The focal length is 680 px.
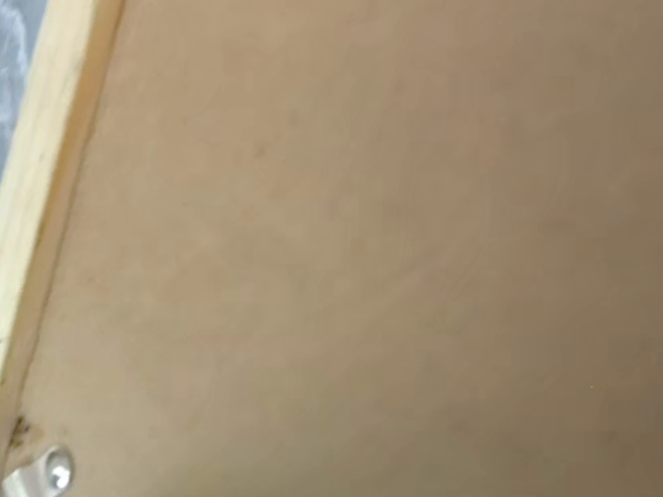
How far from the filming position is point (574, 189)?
0.09 metres

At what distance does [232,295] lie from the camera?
3.92 inches

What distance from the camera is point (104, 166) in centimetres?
11.3

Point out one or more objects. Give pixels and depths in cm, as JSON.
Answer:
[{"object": "clip", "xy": [33, 492], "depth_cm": 10.8}]

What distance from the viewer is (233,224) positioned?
101 millimetres

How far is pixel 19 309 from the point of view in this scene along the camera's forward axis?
0.11 metres

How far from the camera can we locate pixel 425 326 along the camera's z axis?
0.09m

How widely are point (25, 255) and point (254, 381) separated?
0.157 ft

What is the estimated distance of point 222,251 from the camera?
0.10 metres

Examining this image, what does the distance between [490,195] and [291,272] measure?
2.6 cm

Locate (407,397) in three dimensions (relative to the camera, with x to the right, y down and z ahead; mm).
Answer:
(8, 17, 88)

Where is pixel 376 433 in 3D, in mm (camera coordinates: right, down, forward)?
(4, 22, 89)

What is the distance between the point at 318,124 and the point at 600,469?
0.05m

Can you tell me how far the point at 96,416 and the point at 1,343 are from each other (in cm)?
2.3

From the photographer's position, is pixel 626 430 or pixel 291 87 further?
pixel 291 87

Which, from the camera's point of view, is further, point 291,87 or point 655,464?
point 291,87

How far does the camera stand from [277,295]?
0.10 metres
